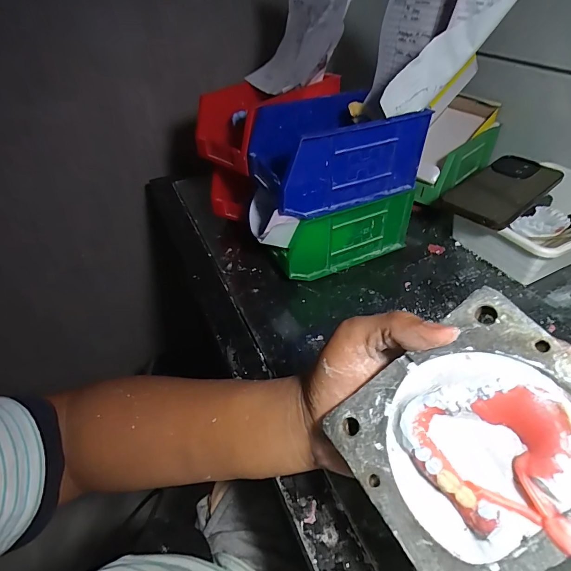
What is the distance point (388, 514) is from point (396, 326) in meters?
0.10

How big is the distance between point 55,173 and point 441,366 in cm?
77.7

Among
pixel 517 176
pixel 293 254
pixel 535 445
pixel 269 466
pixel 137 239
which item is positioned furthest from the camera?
pixel 137 239

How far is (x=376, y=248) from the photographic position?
0.46m

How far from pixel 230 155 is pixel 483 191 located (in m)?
0.30

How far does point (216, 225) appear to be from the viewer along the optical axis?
20.51 inches

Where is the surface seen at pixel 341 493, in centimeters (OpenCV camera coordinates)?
(4.2, 15.6, 27.7)

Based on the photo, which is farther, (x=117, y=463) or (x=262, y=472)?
(x=117, y=463)

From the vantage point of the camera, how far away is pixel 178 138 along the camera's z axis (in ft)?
2.40

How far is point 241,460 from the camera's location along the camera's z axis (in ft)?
0.88

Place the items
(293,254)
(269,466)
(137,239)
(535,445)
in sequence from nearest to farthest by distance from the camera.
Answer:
(535,445) → (269,466) → (293,254) → (137,239)

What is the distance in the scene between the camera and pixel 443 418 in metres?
0.20

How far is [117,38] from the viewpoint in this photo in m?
0.54

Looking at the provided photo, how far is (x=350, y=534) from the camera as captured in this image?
0.26 m

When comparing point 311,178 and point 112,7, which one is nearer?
point 311,178

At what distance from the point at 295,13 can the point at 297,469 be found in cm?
49.4

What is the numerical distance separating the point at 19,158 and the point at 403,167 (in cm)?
69.9

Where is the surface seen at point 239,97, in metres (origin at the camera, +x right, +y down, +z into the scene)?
(-0.056, -0.229, 0.451)

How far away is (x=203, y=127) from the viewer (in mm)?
450

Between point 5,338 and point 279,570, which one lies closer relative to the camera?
point 279,570

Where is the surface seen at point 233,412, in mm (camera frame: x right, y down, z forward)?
(-39, 94, 273)

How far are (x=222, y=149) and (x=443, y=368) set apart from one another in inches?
13.74

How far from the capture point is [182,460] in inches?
11.14
